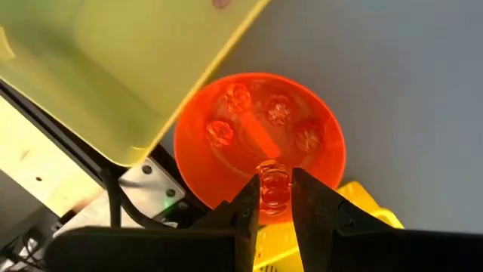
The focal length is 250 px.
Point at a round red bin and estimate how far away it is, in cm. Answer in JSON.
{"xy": [226, 162], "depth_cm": 22.0}
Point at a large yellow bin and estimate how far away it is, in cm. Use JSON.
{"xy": [113, 68], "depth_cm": 19.8}
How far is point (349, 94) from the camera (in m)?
0.184
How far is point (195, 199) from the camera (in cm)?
22.5
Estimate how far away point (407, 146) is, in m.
0.194
